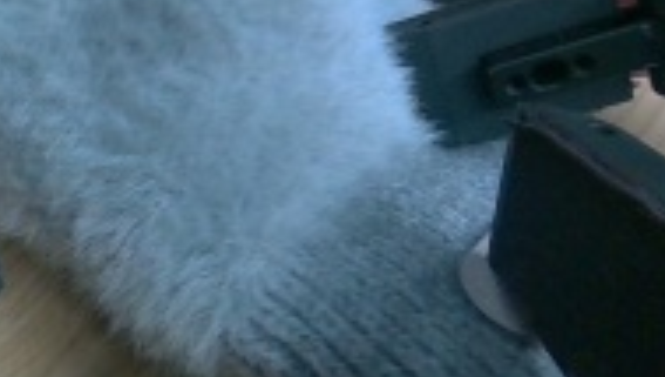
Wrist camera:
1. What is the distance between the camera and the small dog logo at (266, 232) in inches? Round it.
I can't spot any small dog logo.
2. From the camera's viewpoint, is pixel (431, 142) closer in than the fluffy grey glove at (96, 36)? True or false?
False
